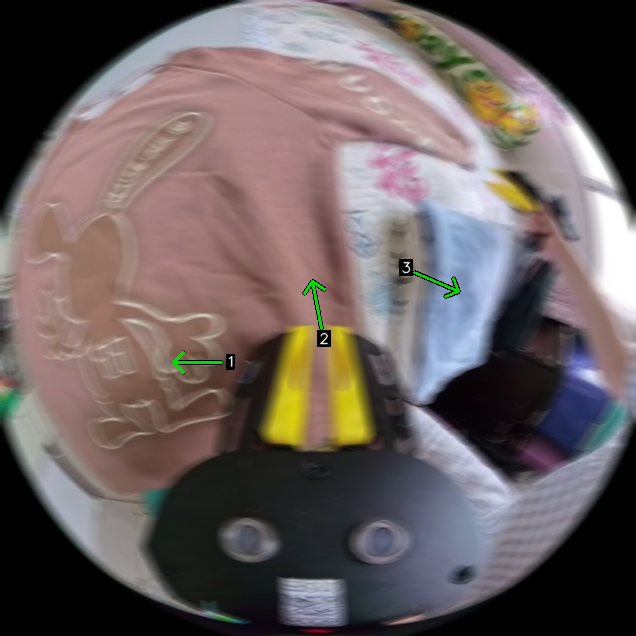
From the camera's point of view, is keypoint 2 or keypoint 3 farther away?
Keypoint 3
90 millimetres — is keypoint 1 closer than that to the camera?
No
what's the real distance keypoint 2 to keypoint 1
181 millimetres
